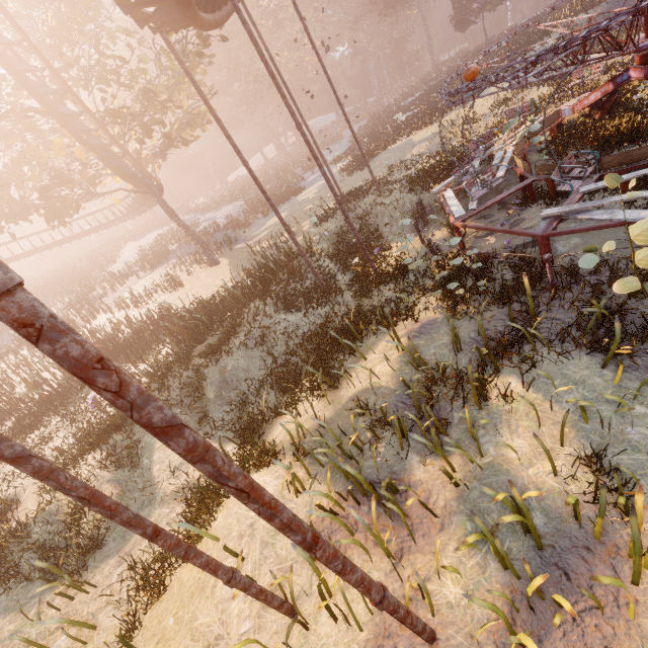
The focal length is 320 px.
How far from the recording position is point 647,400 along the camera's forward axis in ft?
16.6

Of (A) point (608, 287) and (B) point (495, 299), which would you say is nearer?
(A) point (608, 287)

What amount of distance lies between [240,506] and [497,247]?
9975 mm

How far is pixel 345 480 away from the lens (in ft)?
21.1

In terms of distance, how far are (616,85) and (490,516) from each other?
42.6 feet

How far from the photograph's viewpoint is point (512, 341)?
6.84m

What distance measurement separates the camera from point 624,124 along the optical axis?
33.7 feet

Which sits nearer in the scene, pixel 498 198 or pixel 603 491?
pixel 603 491

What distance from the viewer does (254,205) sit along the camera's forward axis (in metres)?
35.0

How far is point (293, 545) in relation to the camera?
15.8 ft

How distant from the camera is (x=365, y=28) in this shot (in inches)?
2645

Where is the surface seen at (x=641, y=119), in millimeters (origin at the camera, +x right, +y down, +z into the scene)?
(10371, -6666, 10586)

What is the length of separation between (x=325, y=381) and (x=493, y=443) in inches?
174

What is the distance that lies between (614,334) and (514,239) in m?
4.69

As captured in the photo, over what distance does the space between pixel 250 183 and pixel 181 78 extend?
108 ft

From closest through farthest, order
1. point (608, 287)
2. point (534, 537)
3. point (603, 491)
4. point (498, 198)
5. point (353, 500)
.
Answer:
point (603, 491) → point (534, 537) → point (353, 500) → point (608, 287) → point (498, 198)

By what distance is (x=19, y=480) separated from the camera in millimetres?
11320

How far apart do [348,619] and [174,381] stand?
30.6 ft

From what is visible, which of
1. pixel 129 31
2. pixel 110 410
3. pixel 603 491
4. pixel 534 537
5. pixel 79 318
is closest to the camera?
pixel 603 491

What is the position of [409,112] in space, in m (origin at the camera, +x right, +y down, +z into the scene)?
(9.31, -22.97, 35.25)

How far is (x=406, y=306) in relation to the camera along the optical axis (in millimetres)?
10000

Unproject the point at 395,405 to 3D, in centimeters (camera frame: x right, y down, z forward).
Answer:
(163, 186, 740)

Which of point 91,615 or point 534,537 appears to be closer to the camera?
point 534,537
